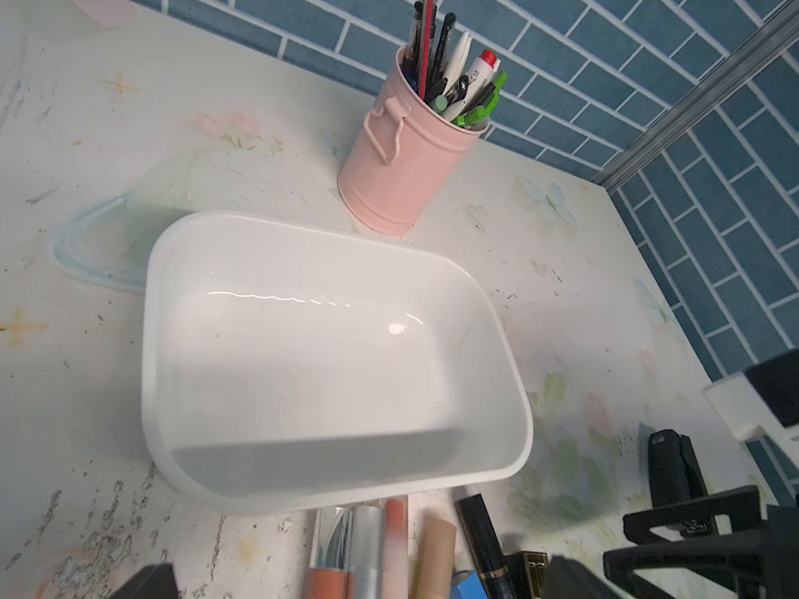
**Question:** Aligning with the pink pen cup. Lateral correction? Vertical correction? [cm]
**Answer:** 4.1 right and 7.4 up

**Question:** How far forward, along the gripper's axis, is the lipstick at pixel column 471, row 506 from the tips of the jaws? [cm]
**Answer:** 14.1

**Question:** I want to know how far the pink pen cup is from the camera. [cm]
**Answer:** 32.4

**Question:** Does the lipstick at pixel column 471, row 506 lie left or right of the jaws?
**Answer:** right

